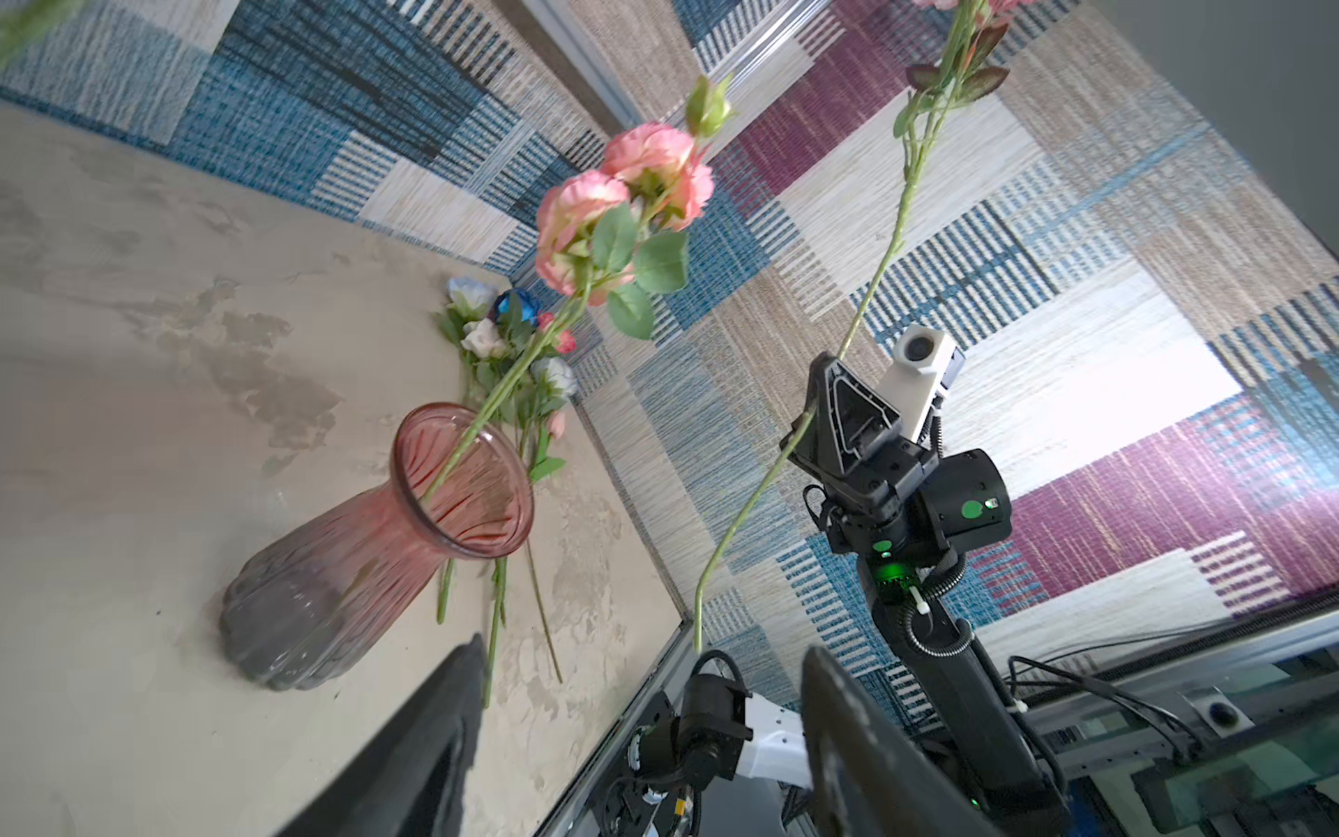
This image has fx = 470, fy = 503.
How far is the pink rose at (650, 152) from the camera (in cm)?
30.3
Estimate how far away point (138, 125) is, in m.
0.467
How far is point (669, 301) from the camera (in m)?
0.887
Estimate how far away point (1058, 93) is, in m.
0.633
